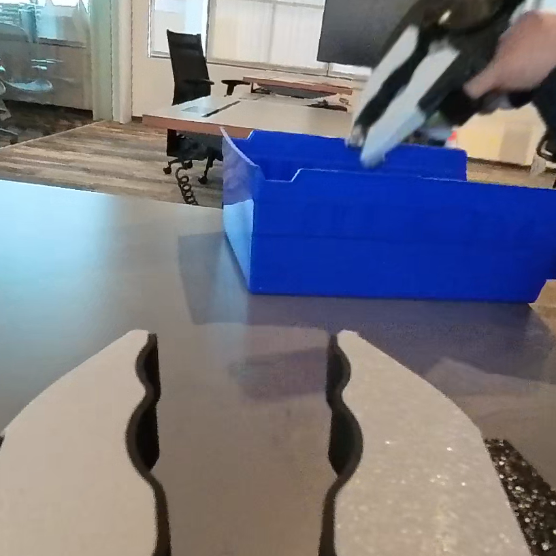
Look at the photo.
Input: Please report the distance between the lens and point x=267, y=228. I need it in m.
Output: 0.436 meters
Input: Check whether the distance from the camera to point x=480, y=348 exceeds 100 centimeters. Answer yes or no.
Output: no
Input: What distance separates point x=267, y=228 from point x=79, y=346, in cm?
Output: 17.1 centimeters
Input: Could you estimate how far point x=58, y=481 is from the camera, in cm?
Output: 7.7 centimeters
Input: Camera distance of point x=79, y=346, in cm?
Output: 34.0 centimeters
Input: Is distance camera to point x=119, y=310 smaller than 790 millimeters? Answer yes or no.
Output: yes
